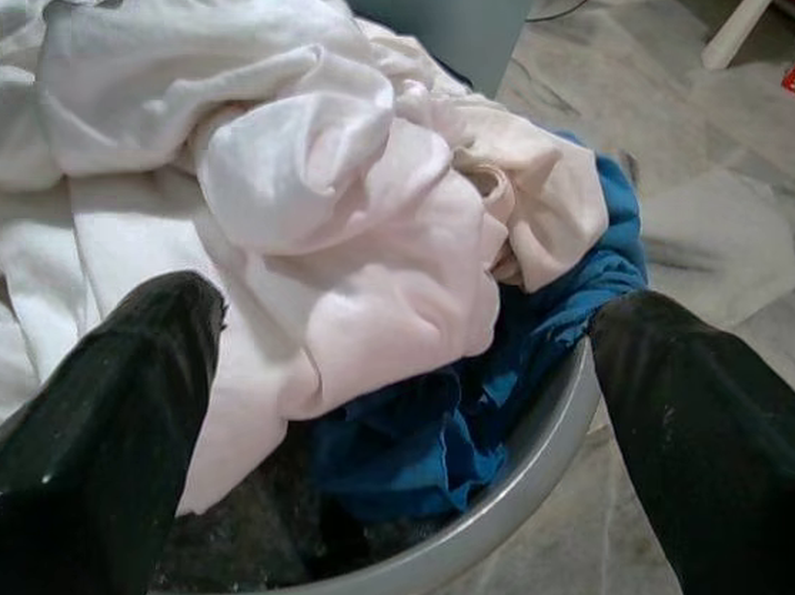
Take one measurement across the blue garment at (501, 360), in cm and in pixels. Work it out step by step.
Real size ≈ 17.3 cm
Endpoints: (344, 507), (639, 233)
Size in the image = √((639 − 344)² + (507 − 233)²) = 403 px
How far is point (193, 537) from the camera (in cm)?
20.9
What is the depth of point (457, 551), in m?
0.210
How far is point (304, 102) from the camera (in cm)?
16.2
